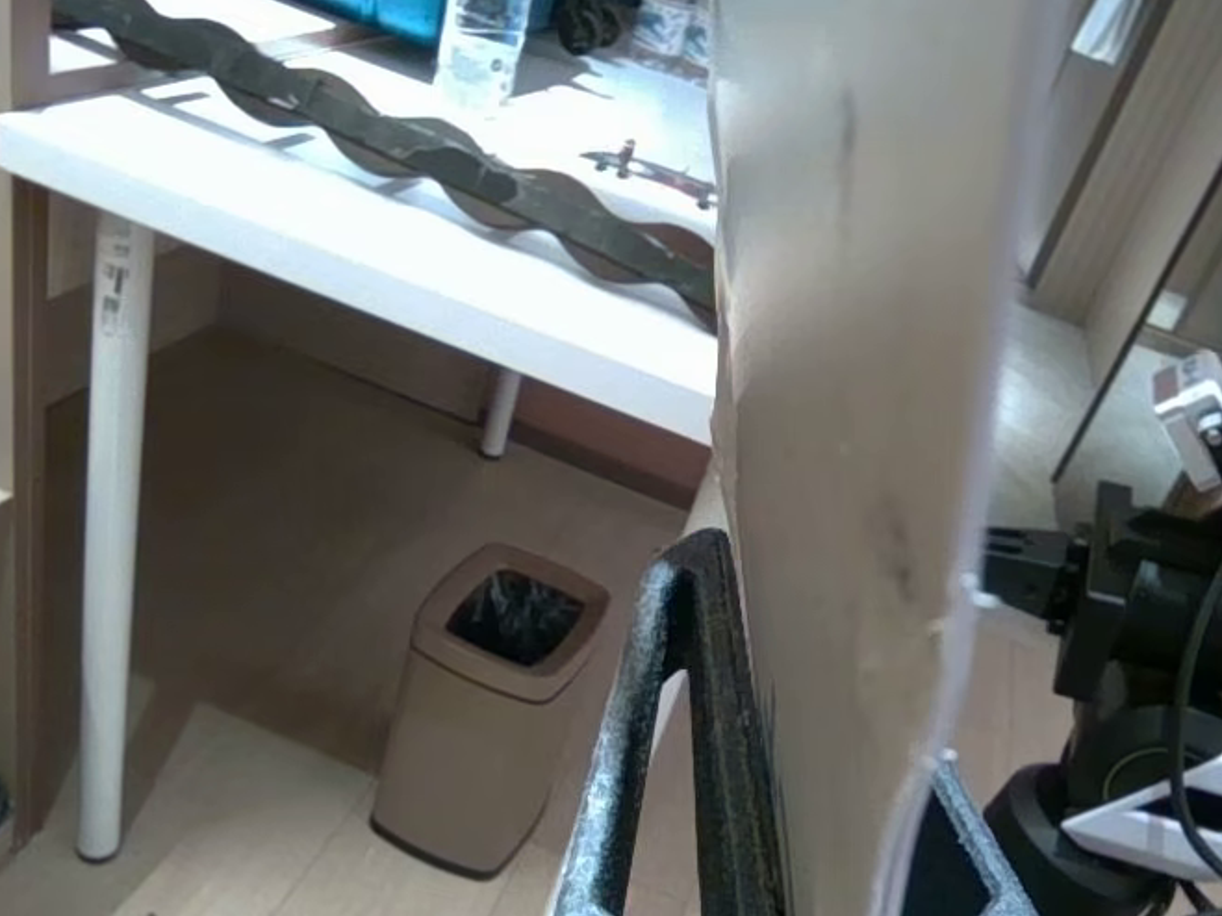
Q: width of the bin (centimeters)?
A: 17.3cm
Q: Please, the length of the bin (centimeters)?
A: 35.4cm
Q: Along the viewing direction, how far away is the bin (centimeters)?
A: 117.7cm
